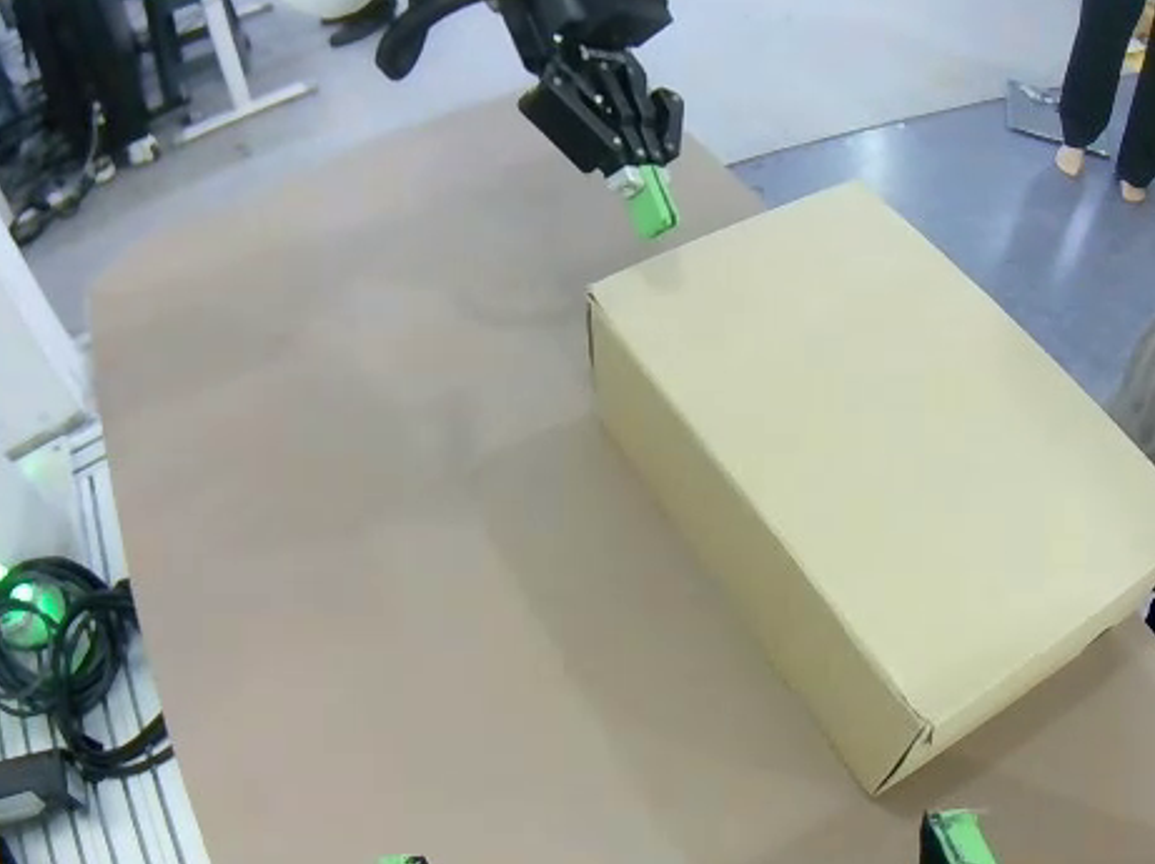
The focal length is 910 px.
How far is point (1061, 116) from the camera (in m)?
2.325
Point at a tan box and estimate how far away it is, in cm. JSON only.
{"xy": [925, 519], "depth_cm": 45.9}
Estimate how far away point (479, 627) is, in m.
0.556
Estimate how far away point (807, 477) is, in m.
0.472
